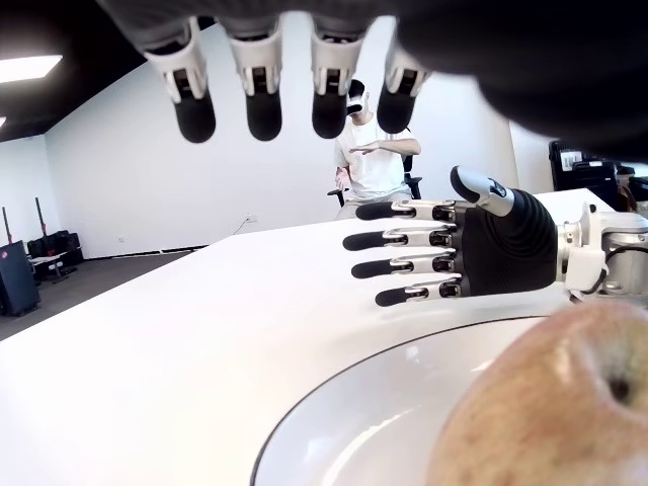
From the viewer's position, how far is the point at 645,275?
193mm

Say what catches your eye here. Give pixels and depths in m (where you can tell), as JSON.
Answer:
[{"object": "plate", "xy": [334, 426], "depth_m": 0.166}, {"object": "person", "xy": [372, 162]}, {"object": "apple", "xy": [552, 405]}]

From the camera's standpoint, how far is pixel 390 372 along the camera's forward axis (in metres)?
0.188

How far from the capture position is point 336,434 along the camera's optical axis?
16.3 cm

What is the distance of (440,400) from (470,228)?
116 mm

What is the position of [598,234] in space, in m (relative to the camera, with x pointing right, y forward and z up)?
(0.164, 0.207, 0.006)

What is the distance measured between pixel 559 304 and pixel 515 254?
0.064m

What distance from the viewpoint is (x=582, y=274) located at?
0.686 feet

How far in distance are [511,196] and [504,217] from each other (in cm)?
1.3

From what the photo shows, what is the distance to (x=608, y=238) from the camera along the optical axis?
0.687 feet

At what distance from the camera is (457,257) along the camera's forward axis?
26.0 centimetres

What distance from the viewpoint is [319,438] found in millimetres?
159

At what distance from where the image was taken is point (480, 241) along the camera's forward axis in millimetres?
245

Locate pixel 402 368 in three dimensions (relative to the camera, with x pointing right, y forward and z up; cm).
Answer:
(3.7, 18.9, -5.7)

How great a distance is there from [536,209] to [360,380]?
142 millimetres
